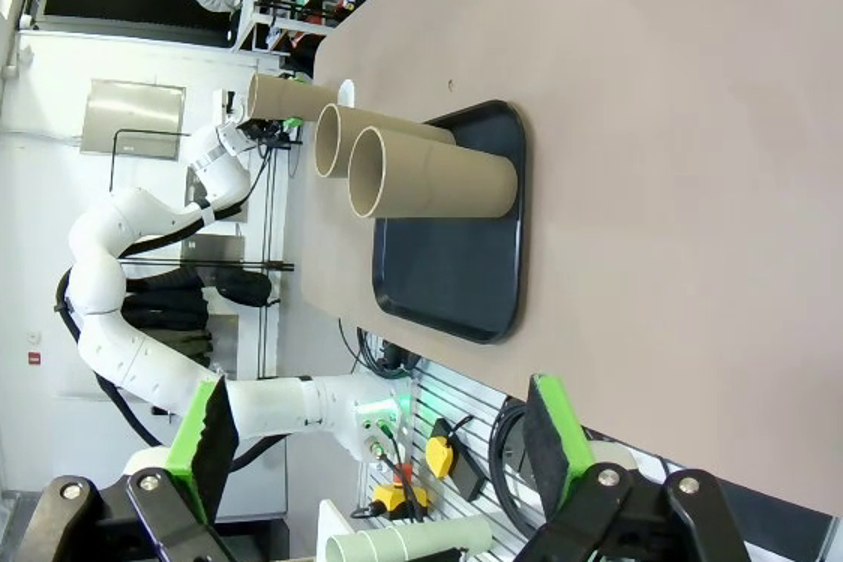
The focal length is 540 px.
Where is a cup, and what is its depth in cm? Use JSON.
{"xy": [404, 177], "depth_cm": 47.9}
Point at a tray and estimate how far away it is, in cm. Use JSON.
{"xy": [447, 275], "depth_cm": 65.8}
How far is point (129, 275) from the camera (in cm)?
401.4
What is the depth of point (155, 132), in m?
4.033
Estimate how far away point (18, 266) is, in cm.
364.6
